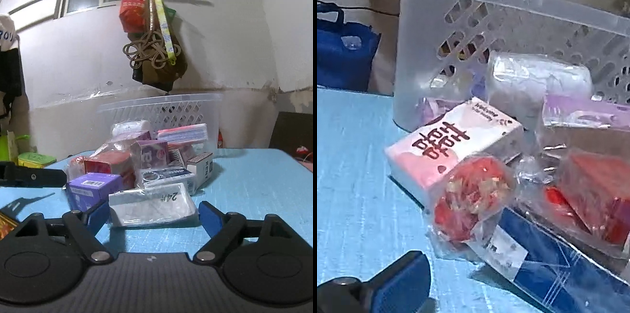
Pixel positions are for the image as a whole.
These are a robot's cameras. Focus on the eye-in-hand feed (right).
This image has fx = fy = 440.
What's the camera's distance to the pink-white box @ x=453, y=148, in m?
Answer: 0.245 m
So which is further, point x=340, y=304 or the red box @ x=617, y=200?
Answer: the red box @ x=617, y=200
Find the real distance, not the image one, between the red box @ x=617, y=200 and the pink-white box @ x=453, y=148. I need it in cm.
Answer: 10.1 cm
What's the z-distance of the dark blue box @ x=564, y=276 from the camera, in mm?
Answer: 165 mm
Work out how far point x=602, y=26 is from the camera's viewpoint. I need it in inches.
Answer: 12.5 in
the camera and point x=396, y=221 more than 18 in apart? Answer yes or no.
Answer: no
